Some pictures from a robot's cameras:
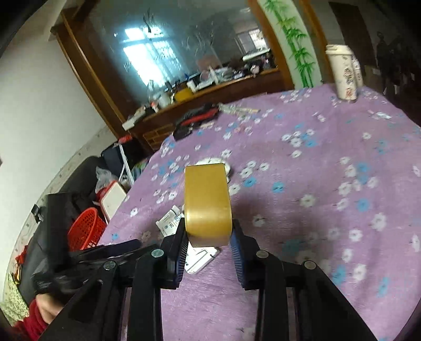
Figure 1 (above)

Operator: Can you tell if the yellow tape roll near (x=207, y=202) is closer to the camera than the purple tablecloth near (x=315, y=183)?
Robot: yep
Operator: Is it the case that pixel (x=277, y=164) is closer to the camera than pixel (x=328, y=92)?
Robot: yep
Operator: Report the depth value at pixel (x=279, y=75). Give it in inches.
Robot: 23.7
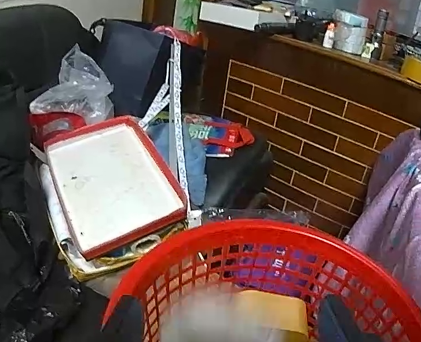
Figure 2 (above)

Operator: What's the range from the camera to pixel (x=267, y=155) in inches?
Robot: 40.7
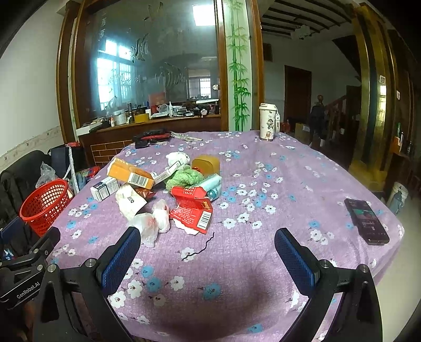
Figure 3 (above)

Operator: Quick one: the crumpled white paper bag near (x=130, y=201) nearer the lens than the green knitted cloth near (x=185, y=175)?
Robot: yep
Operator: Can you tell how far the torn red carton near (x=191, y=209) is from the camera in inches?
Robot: 11.6
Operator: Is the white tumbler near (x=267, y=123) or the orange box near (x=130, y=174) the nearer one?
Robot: orange box
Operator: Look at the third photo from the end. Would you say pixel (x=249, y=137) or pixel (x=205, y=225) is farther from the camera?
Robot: pixel (x=249, y=137)
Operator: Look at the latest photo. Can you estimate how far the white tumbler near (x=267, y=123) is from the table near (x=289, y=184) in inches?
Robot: 17.3
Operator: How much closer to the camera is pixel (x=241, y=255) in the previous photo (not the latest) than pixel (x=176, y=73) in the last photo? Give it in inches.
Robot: 28.3
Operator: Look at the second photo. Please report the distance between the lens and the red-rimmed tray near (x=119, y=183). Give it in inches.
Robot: 26.7
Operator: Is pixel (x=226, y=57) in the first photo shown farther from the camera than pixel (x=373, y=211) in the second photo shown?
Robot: yep
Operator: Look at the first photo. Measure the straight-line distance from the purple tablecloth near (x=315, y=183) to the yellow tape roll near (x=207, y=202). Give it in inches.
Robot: 7.9
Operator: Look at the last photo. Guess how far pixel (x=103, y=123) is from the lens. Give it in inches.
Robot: 40.0
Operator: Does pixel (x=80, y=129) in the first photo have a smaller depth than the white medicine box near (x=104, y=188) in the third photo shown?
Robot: nope
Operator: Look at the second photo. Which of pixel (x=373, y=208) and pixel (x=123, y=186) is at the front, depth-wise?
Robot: pixel (x=373, y=208)
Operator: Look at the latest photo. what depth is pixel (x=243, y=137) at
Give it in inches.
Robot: 31.1
